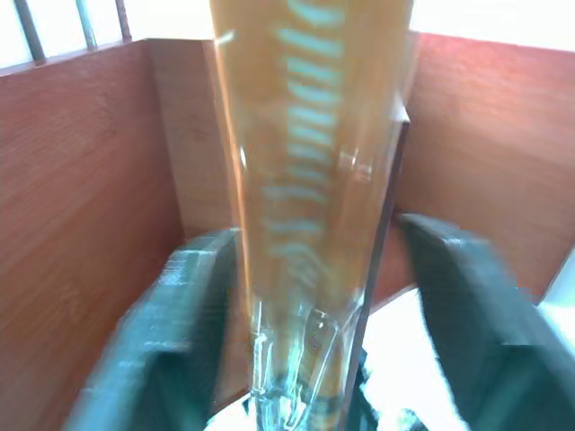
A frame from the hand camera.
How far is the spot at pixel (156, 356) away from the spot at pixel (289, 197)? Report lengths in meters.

0.038 m

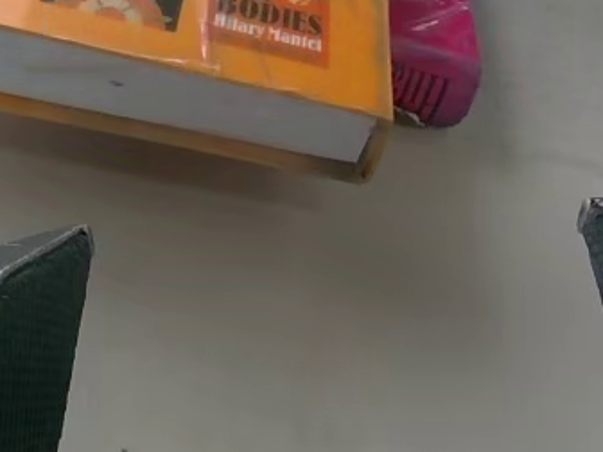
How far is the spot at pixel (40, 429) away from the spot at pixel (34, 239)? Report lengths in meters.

0.025 m

